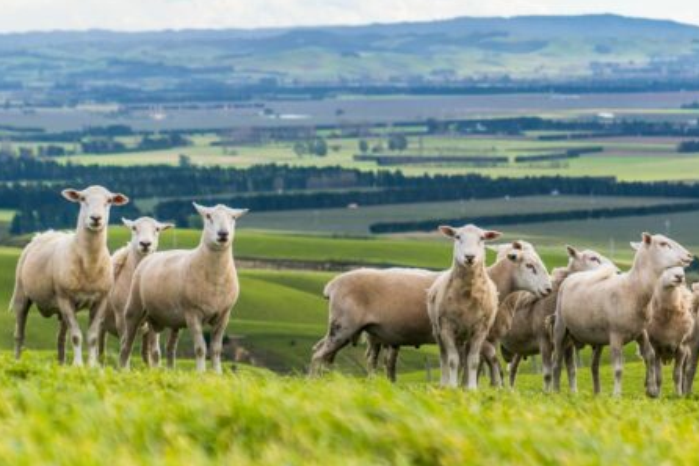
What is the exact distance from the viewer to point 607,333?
2642cm

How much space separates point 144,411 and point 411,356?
207 feet

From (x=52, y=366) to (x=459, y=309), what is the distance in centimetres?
826

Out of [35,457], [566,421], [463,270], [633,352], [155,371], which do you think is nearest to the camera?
[35,457]

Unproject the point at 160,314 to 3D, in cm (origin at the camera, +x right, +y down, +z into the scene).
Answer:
(-275, 120, 2526)

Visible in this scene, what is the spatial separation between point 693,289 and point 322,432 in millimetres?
19179

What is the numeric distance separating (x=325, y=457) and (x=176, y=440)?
101cm

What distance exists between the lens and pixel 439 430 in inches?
389

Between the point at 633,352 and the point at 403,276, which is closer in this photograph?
the point at 403,276

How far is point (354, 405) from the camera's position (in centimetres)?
1081

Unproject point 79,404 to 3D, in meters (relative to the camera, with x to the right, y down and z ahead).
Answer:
(-1.77, 1.13, 11.42)

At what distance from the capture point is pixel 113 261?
26869 mm

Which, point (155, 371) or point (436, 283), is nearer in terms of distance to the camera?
point (155, 371)

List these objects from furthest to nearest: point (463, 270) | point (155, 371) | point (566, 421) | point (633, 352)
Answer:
point (633, 352), point (463, 270), point (155, 371), point (566, 421)

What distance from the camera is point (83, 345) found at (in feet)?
94.3

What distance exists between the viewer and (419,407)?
1098 centimetres

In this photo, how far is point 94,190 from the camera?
25.2 m

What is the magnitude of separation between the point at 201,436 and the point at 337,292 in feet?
51.1

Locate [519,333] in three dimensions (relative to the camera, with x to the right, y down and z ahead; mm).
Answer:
(2970, 1758, 29516)

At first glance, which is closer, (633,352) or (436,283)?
(436,283)

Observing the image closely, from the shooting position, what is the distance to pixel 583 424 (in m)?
11.7

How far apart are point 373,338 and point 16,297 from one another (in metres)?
5.83

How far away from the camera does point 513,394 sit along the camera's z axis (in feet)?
58.2
